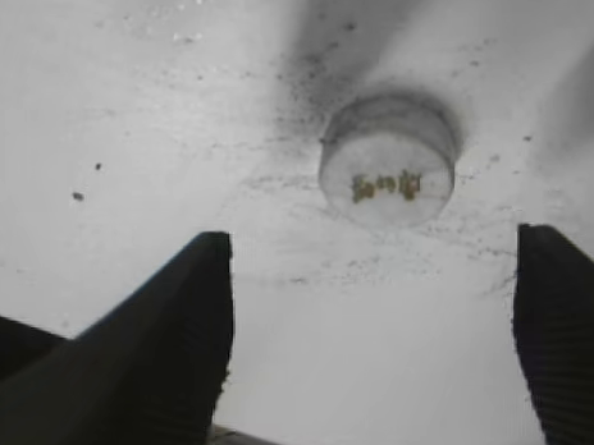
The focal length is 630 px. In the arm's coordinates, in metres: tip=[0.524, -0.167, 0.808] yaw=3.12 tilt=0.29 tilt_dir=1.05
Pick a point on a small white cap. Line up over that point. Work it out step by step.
Small white cap: pixel (389, 159)
Spot straight below the gripper: (387, 207)
Error right in the picture ~ 0.001 m
Error up in the picture ~ 0.014 m
Picture right, in the arm's axes = (cos(yaw), sin(yaw)) = (cos(3.12), sin(3.12)) = (-1.000, 0.022)
Picture up, in the arm's axes = (-sin(yaw), cos(yaw)) = (-0.022, -1.000)
Move = error right * picture right + error up * picture up = 0.001 * (-1.000, 0.022) + 0.014 * (-0.022, -1.000) = (-0.001, -0.014) m
Target = tip + move = (0.524, -0.167) + (-0.001, -0.014) = (0.523, -0.181) m
Distance to move = sqrt((-0.001)**2 + (-0.014)**2) = 0.014 m
Lined up already (within 0.02 m)? 0.014 < 0.02, so yes
